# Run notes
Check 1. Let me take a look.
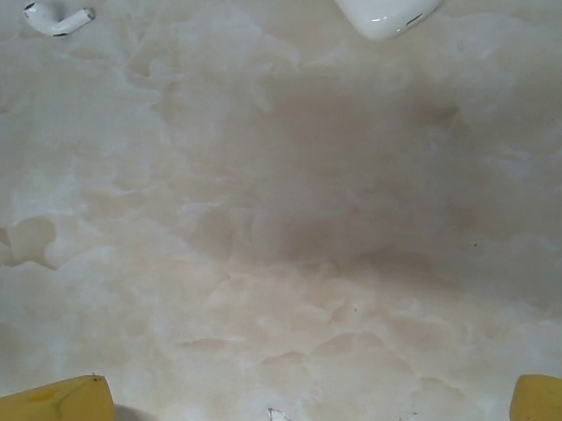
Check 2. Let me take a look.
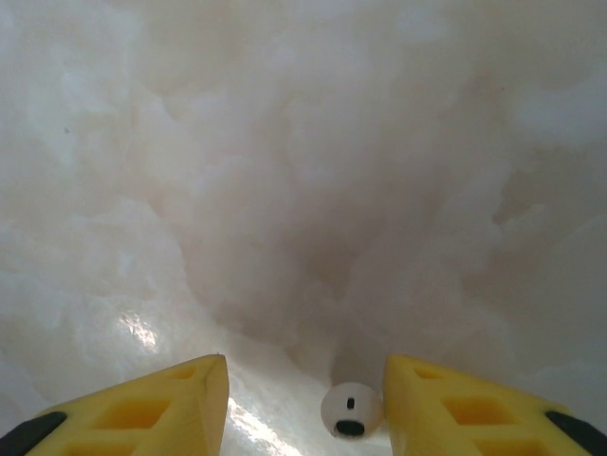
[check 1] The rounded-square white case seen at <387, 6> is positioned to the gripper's right.
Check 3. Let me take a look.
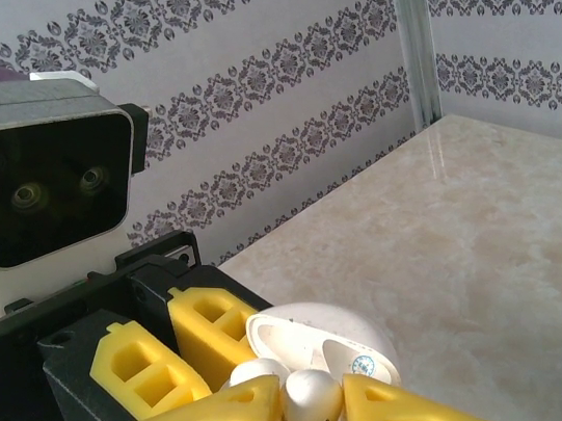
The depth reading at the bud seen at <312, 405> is 8.0 cm.
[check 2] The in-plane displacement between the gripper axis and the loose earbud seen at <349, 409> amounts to 1.0 cm right and 0.3 cm down.
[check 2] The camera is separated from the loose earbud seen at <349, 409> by 8.7 cm.
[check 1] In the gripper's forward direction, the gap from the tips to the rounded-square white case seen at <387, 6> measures 13.0 cm.
